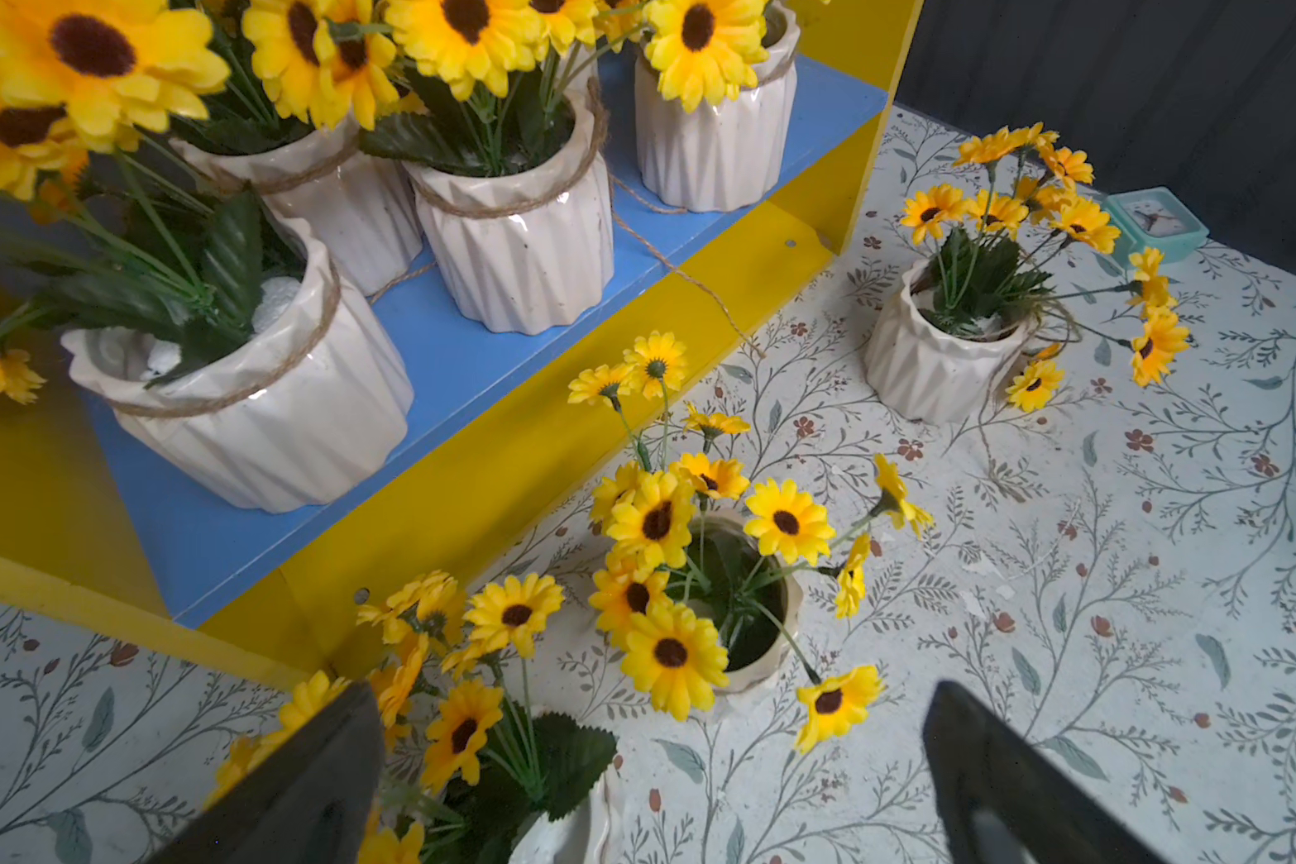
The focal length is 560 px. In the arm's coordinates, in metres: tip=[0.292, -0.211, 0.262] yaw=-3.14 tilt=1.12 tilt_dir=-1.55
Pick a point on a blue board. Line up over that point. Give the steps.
Blue board: pixel (212, 547)
Spot straight below the gripper: (668, 802)
Gap right in the image ≈ -0.181 m
Gap up in the image ≈ 0.072 m
Image right, in the arm's axes = (cos(yaw), sin(yaw)) = (cos(-3.14), sin(-3.14)) = (-1.000, -0.002)
Image up, in the arm's axes = (-sin(yaw), cos(yaw)) = (0.002, -1.000)
Move = gap right × image right + gap up × image up = -0.181 × (-1.000, -0.002) + 0.072 × (0.002, -1.000) = (0.181, -0.072) m
Goal = tip + move = (0.292, -0.211) + (0.181, -0.072) = (0.473, -0.283) m
Distance to move = √(0.181² + (-0.072)²) = 0.195 m
Lined up to begin with (within 0.02 m)? 0.195 ≥ 0.02, so no
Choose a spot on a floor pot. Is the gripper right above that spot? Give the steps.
Floor pot: pixel (278, 423)
Spot straight below the gripper: (668, 802)
Gap right in the image ≈ -0.131 m
Gap up in the image ≈ 0.091 m
Image right, in the arm's axes = (cos(yaw), sin(yaw)) = (cos(-3.14), sin(-3.14)) = (-1.000, -0.002)
Image up, in the arm's axes = (-sin(yaw), cos(yaw)) = (0.002, -1.000)
Move = gap right × image right + gap up × image up = -0.131 × (-1.000, -0.002) + 0.091 × (0.002, -1.000) = (0.131, -0.091) m
Goal = tip + move = (0.292, -0.211) + (0.131, -0.091) = (0.423, -0.302) m
Distance to move = √(0.131² + (-0.091)²) = 0.160 m
Lined up (within 0.02 m)? 0.160 ≥ 0.02, so no
